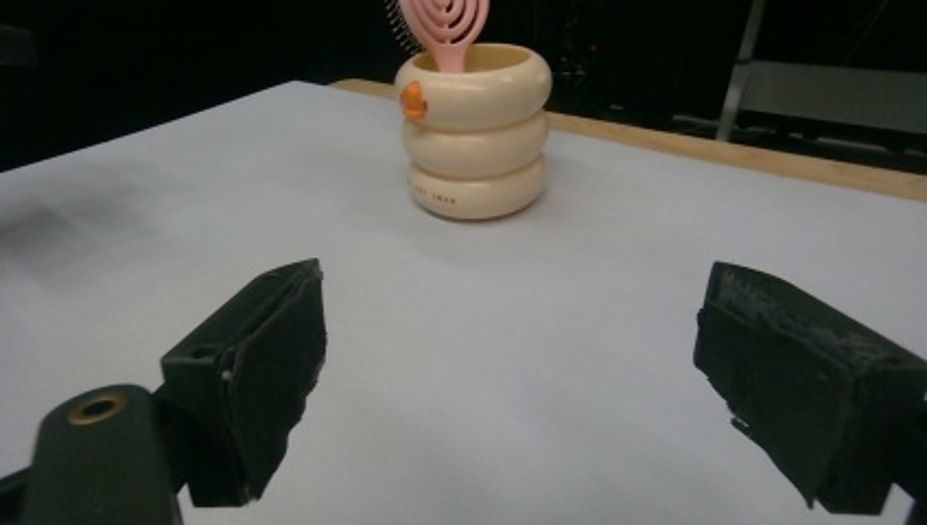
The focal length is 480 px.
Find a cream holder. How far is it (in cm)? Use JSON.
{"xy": [475, 125], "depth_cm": 28.7}
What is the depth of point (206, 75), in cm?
79.1
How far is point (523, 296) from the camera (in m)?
0.26
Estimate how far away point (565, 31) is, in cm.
165.0
